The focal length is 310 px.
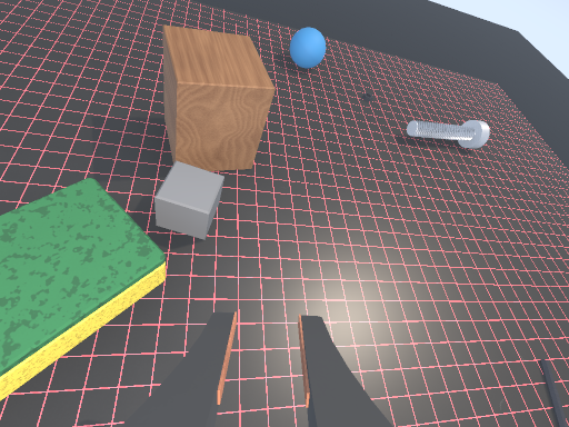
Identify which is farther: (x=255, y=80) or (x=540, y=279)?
(x=540, y=279)

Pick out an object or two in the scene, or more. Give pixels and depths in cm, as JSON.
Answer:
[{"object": "bolt", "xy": [467, 133], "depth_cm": 33.8}, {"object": "hex key", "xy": [553, 394], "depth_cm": 20.1}, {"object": "block", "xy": [213, 98], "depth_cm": 17.9}, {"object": "cube", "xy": [188, 199], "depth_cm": 17.4}, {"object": "sponge", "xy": [67, 275], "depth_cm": 13.6}, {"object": "ball", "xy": [308, 47], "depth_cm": 32.5}]

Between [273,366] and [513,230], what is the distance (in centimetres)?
26.5

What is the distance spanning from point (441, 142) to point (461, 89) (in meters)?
0.166

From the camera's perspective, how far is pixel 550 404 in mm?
200

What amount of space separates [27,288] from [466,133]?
385 mm

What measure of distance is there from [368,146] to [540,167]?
0.247 m

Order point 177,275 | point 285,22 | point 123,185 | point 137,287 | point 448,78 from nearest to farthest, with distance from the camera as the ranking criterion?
point 137,287, point 177,275, point 123,185, point 448,78, point 285,22

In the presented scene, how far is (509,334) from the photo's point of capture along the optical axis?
0.223m

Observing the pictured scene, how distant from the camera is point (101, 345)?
0.149 m

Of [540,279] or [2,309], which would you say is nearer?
[2,309]

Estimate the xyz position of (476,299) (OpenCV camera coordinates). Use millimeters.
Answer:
(143, 64, 232)

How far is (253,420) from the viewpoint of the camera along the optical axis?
5.87 inches

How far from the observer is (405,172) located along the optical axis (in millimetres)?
297

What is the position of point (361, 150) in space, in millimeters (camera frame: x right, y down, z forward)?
(74, -60, 298)

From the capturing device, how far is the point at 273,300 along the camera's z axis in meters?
0.186

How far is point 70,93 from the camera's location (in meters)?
0.234

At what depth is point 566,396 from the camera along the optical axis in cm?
20.7
